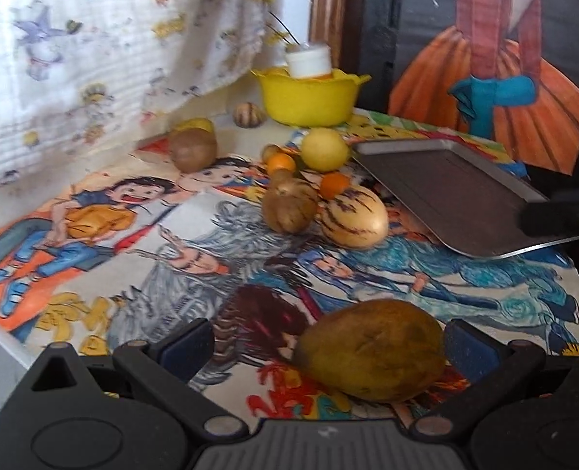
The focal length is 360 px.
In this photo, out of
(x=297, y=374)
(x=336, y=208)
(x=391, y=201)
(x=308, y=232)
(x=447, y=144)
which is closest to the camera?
(x=297, y=374)

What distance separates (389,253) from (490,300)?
94mm

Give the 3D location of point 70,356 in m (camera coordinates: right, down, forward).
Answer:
(-0.061, 0.033, 0.081)

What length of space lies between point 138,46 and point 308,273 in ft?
0.997

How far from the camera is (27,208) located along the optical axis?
1.010 ft

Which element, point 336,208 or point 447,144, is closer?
point 336,208

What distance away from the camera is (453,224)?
335 mm

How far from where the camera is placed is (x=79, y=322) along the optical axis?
18.1 centimetres

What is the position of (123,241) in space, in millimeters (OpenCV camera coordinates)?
(-145, 5, 290)

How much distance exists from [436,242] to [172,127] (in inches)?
15.71

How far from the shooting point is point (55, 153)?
287 mm

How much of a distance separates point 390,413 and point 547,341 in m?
0.130

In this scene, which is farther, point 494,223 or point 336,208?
point 494,223

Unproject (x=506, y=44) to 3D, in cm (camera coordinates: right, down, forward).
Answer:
(56.8, -52.1, 73.8)

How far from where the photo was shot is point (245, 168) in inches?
18.06

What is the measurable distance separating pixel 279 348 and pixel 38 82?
294 millimetres

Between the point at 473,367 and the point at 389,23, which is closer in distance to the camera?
the point at 473,367

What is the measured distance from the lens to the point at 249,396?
6.18 inches

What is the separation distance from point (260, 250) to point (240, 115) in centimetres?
41.3

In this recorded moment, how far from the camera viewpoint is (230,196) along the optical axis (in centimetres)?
35.9

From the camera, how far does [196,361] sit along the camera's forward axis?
0.385 ft

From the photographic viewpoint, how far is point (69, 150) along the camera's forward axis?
306mm

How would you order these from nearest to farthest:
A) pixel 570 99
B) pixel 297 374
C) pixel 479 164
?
pixel 297 374 < pixel 479 164 < pixel 570 99
